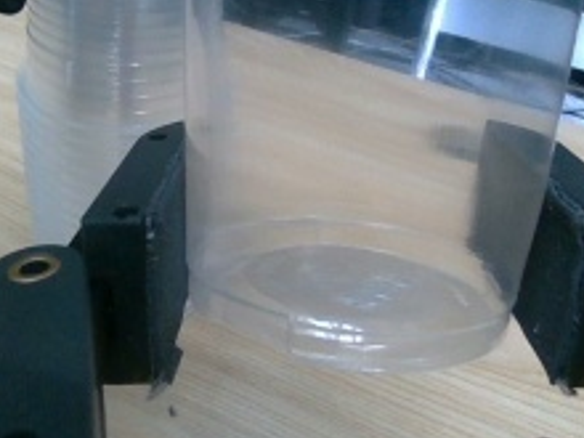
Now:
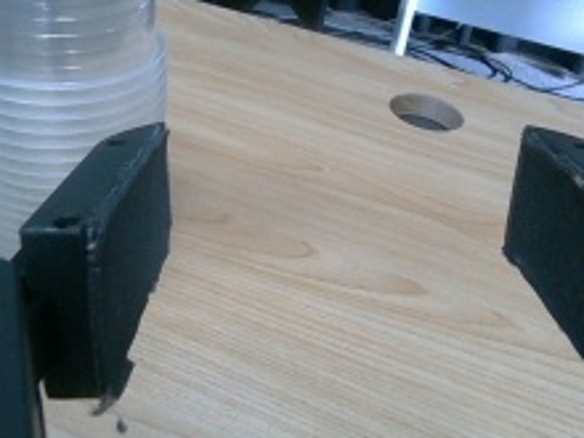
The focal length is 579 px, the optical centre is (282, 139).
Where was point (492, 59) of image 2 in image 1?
[513, 79]
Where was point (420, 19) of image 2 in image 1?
[442, 39]
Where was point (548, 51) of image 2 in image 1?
[572, 73]
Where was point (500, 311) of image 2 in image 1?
hidden
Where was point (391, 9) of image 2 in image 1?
[414, 28]
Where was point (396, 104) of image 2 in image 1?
[436, 136]
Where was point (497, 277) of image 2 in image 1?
hidden
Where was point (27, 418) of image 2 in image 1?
on the gripper
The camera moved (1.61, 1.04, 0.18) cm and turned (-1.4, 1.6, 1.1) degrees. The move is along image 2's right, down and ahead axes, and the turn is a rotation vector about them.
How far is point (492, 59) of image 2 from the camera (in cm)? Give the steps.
Match in image 1: (513, 79)
Lens distortion: small
Without the rotation = (513, 79) rotated by (1.4, -1.6, -1.1) degrees = (494, 61)
Shift in x = 494 − 492 = 2 px, too small to triangulate
Depth by eye ≈ 202.7 cm
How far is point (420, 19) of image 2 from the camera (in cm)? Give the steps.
Match in image 1: (442, 39)
Lens distortion: small
Without the rotation = (442, 39) rotated by (1.4, -1.6, -1.1) degrees = (423, 22)
Shift in x = 423 − 420 = 3 px, too small to triangulate
Depth by eye ≈ 205.1 cm
